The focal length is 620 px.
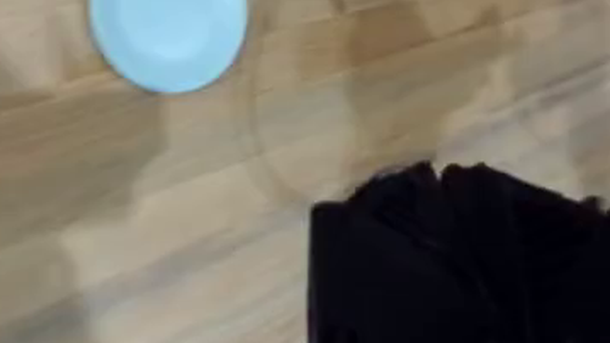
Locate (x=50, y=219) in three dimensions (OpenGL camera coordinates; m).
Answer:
(-0.165, -0.031, -0.400)

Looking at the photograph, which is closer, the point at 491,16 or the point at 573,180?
the point at 491,16

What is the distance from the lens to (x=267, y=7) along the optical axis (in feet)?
1.552

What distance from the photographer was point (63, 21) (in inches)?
15.27

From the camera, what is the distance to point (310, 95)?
0.508 meters

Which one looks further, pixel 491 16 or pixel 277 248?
pixel 491 16

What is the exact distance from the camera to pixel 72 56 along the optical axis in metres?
0.394

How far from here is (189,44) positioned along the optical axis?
43.5 centimetres

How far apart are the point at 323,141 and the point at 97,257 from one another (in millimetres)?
204

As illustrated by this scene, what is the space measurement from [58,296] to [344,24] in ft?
0.997

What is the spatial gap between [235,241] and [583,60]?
49.6 cm

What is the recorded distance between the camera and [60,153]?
1.306 ft

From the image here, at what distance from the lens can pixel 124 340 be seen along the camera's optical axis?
0.442 m

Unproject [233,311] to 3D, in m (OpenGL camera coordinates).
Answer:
(-0.056, -0.109, -0.493)

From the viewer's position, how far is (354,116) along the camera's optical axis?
538mm

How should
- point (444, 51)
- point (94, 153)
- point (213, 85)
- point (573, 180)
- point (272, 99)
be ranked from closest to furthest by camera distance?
point (94, 153) < point (213, 85) < point (272, 99) < point (444, 51) < point (573, 180)

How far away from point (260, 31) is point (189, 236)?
165mm

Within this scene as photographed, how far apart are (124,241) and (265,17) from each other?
7.77 inches

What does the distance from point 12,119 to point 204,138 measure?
13.2 cm

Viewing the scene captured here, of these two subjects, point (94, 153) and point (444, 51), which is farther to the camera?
point (444, 51)

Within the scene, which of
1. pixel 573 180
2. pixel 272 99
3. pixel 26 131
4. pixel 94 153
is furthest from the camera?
pixel 573 180

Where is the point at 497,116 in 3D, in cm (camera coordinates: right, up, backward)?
(20.2, 5.9, -65.3)

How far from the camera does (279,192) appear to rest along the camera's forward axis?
0.503 metres
